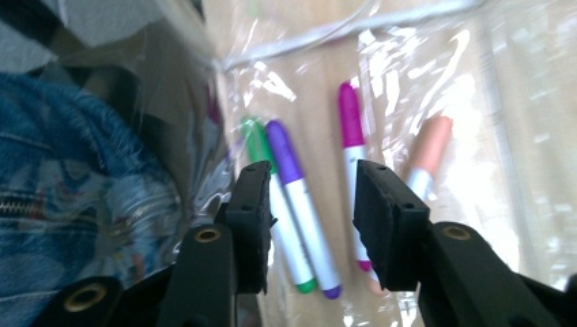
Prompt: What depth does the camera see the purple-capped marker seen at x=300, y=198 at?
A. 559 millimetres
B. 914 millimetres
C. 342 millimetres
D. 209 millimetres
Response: D

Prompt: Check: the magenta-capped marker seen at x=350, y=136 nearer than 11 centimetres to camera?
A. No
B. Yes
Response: A

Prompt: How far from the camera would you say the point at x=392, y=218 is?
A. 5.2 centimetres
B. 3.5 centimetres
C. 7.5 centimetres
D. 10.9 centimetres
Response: C

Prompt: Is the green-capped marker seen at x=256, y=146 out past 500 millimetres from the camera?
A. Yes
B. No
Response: B

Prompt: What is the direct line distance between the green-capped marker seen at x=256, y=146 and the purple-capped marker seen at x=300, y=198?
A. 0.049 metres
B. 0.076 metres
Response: A

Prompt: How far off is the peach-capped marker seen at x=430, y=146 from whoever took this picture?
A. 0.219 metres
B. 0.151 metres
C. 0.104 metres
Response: A

